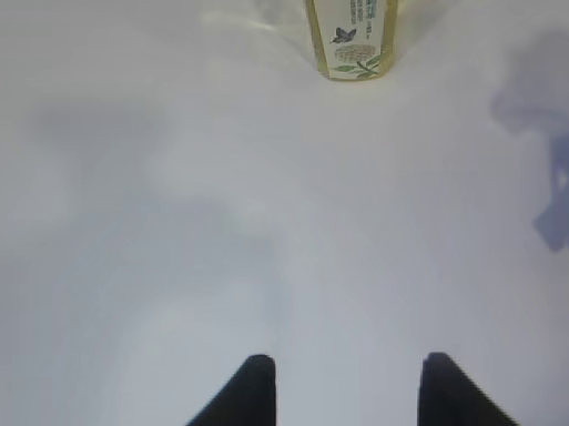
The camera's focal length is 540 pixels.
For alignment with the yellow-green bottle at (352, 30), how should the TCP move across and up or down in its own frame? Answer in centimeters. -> 0.6cm right / 7.7cm up
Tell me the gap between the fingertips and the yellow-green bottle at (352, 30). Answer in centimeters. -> ~29.0cm
